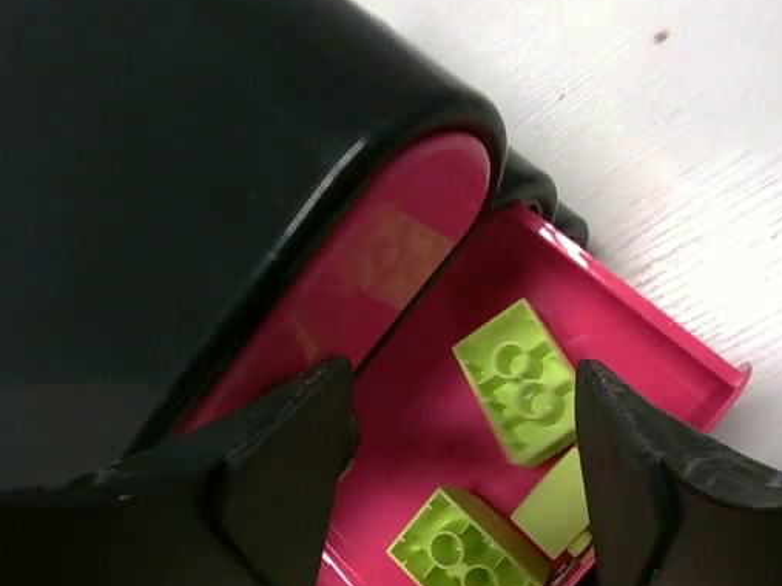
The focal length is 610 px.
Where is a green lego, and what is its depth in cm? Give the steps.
Pixel: (522, 378)
Edges: (490, 319), (559, 450)
Apparent span = √((559 − 490)² + (450 − 319)²) = 148 px
Physical span ≈ 5.0 cm
Depth = focal length × physical span ÷ apparent span = 610 × 5.0 ÷ 148 = 20.6 cm
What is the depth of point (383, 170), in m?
0.134
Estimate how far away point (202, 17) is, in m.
0.153
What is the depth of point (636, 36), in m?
0.302
